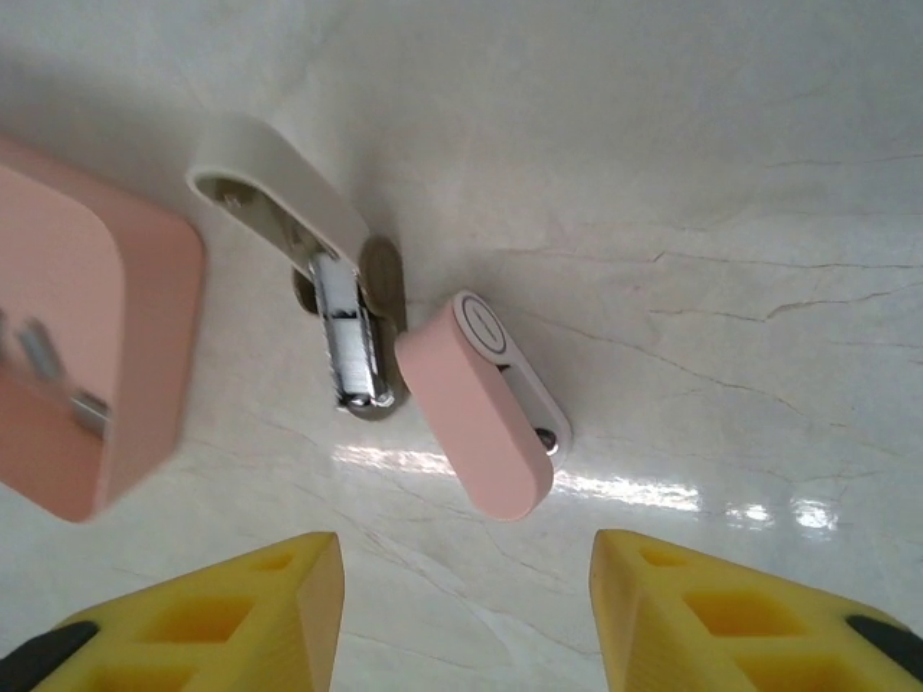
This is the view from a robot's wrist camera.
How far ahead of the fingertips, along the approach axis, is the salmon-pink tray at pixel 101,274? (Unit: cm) About 16.3 cm, forward only.
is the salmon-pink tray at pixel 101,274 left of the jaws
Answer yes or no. Yes.
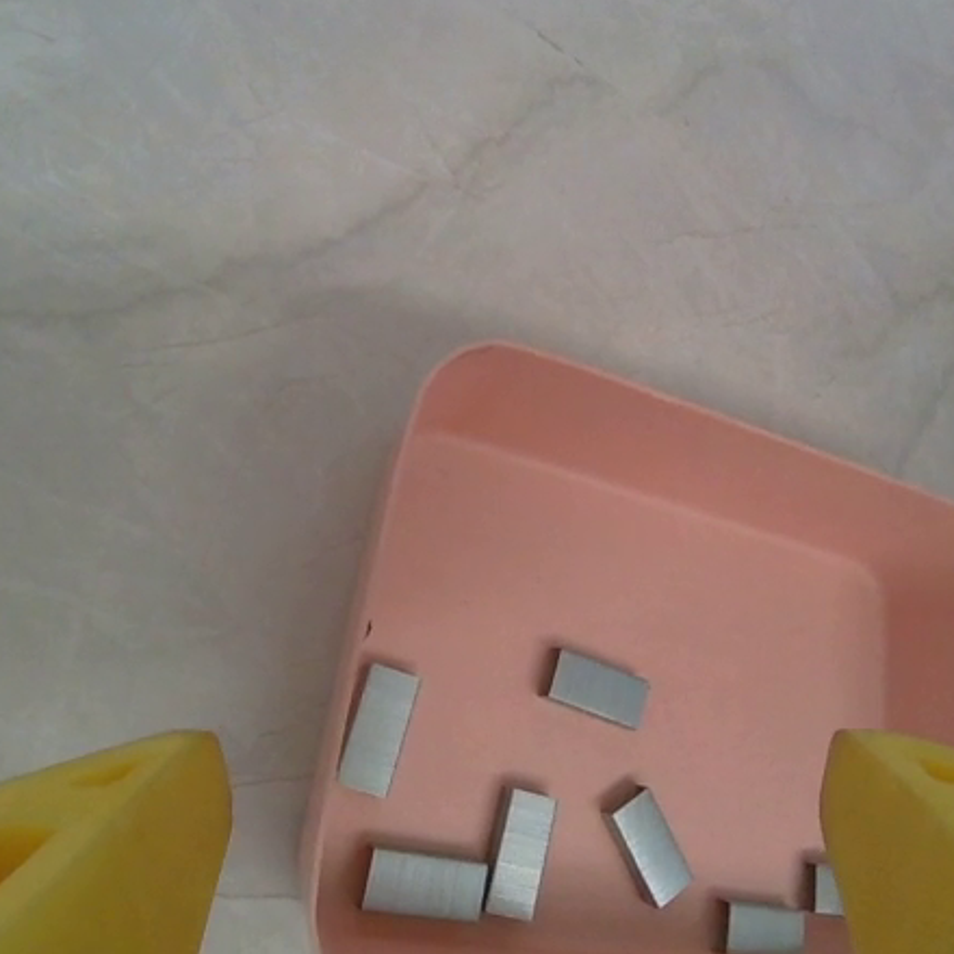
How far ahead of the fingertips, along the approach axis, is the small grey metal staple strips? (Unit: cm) About 9.7 cm, forward only.
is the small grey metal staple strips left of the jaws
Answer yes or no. No.
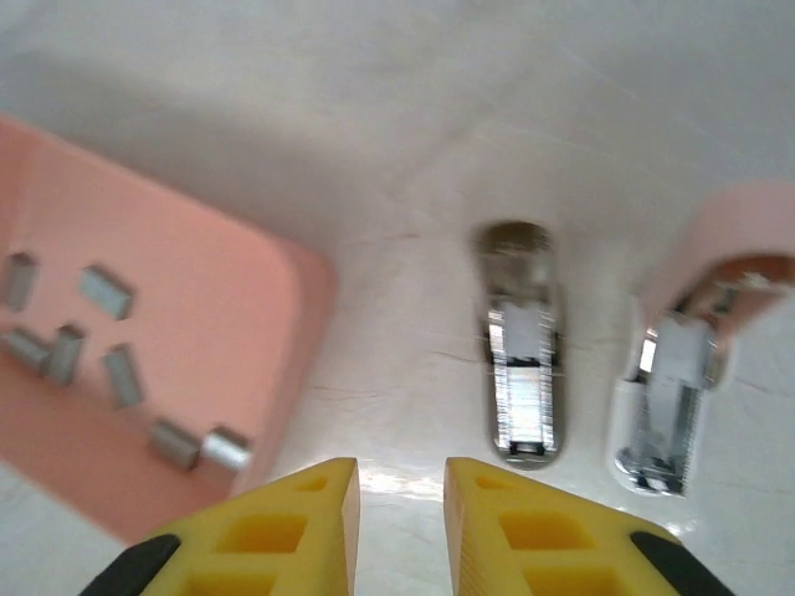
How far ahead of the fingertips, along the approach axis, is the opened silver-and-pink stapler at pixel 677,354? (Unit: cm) About 5.2 cm, forward only.
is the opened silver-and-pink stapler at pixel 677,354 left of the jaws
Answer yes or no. No.
